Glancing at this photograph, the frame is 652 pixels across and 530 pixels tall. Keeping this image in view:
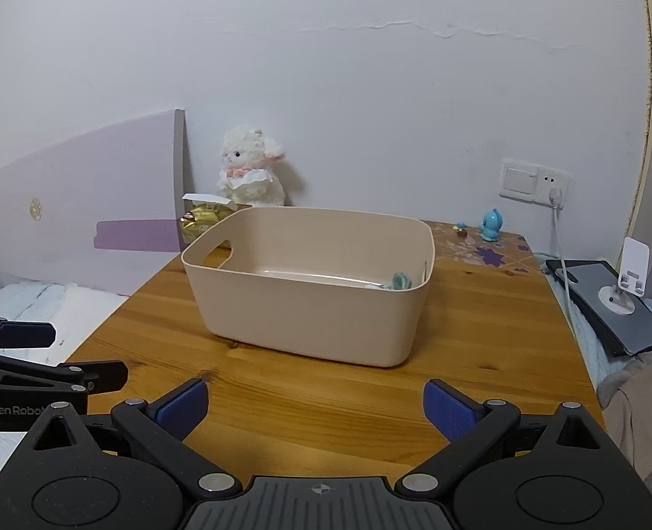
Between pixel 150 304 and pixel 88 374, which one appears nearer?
pixel 88 374

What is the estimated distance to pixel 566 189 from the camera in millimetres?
673

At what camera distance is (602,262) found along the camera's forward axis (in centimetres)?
69.4

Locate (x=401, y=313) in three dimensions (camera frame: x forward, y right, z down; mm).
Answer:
(338, 75, 48)

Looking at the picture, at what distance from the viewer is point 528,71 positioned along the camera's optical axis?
57.6 centimetres

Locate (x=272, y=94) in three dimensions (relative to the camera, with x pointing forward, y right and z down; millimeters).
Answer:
(748, -126, -412)

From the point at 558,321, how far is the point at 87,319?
123.0 cm

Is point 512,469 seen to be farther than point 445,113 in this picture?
No

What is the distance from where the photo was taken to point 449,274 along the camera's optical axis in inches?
23.16

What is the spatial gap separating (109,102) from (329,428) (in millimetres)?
1084

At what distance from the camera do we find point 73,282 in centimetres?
105.5

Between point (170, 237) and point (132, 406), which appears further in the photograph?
point (170, 237)

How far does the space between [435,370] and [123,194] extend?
36.78 inches

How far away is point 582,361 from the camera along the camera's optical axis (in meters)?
0.378

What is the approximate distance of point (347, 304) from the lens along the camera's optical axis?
1.122ft

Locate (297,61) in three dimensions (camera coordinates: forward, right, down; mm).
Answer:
(696, -65, -475)

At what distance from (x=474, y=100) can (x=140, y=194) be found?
881 mm

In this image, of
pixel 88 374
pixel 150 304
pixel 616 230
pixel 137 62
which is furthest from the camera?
pixel 137 62

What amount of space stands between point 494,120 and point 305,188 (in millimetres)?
486

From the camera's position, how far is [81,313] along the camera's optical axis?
92.7cm

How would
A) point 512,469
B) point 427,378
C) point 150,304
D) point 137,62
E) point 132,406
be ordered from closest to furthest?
point 512,469 → point 132,406 → point 427,378 → point 150,304 → point 137,62

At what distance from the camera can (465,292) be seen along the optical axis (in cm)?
53.7

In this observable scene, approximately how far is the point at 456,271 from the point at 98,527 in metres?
0.627
